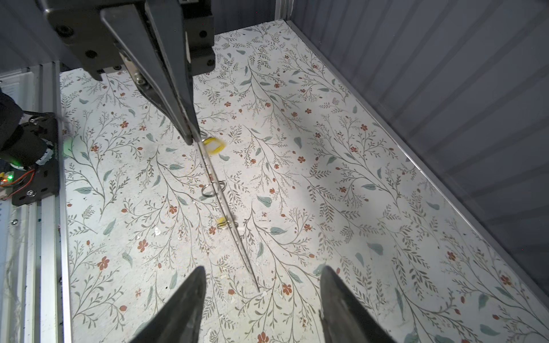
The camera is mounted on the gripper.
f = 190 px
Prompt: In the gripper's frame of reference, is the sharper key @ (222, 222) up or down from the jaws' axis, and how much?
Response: Down by 16.9 centimetres.

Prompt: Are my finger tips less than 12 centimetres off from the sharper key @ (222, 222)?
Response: No.

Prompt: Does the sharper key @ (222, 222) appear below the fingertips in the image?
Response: No.

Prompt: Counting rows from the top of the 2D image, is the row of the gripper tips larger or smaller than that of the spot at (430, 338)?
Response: Smaller.

